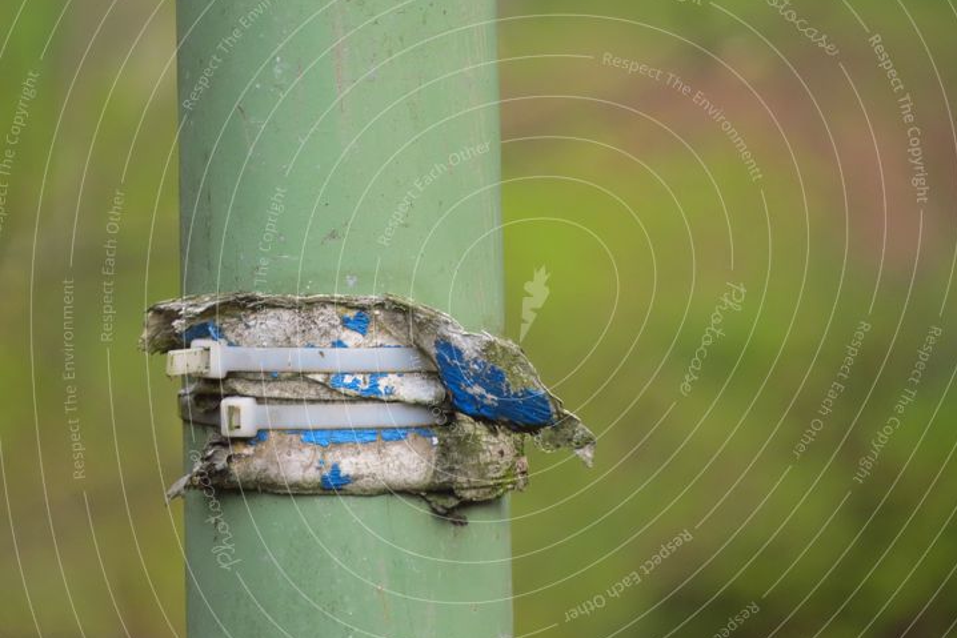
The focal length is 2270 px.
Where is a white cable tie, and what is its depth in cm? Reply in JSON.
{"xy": [292, 361], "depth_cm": 52.4}
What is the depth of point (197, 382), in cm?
53.7
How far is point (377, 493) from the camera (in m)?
0.53
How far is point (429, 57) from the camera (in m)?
0.53
